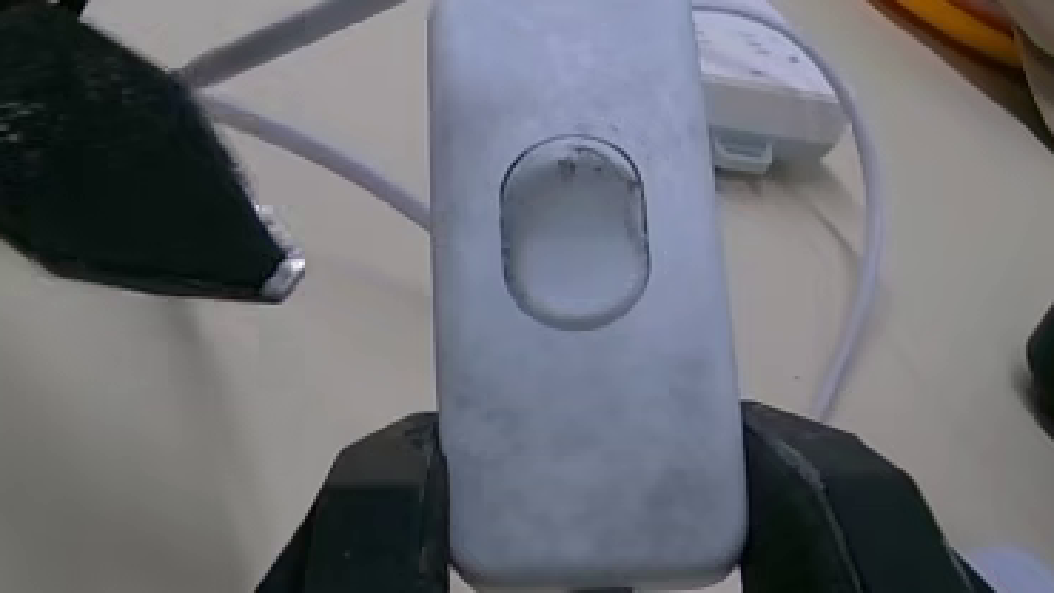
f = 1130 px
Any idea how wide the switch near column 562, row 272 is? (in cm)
1.2 cm
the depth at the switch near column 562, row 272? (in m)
0.093 m
